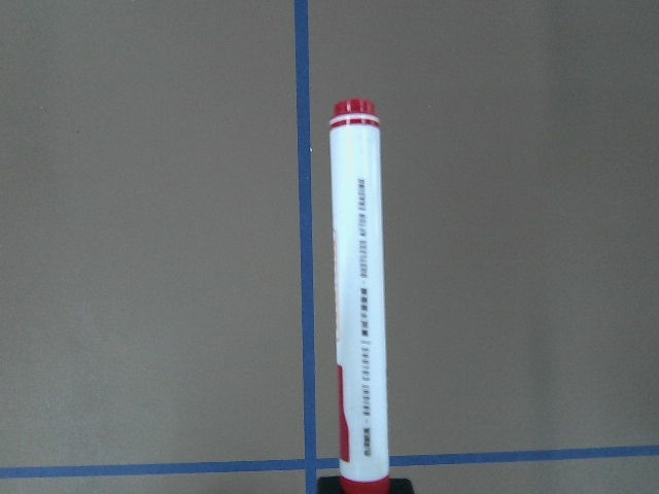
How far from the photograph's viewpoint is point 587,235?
398 mm

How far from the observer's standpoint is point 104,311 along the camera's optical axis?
38.8 cm

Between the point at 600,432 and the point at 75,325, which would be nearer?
the point at 75,325

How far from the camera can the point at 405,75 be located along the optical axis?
371mm

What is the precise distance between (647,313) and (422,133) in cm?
24.8

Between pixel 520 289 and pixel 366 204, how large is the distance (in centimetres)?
31.3

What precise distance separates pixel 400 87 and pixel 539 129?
0.12 m

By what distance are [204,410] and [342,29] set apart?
12.84 inches

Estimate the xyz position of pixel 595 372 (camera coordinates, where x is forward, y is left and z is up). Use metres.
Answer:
(0.411, -0.229, -0.106)

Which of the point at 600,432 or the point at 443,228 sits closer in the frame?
the point at 443,228

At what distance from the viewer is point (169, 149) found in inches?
14.77

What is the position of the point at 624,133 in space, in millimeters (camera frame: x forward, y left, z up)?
(385, -238, 94)

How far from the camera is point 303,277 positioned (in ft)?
1.28

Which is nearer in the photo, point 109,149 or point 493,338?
point 109,149

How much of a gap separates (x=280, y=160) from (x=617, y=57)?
277 millimetres

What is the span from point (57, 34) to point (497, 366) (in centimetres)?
43.8

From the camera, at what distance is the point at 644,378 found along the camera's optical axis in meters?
0.41

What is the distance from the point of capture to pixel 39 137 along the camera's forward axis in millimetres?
370

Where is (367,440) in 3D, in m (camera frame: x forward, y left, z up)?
(0.127, -0.010, -0.051)

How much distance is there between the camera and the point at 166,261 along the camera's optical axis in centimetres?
38.6

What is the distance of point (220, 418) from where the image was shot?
0.40m
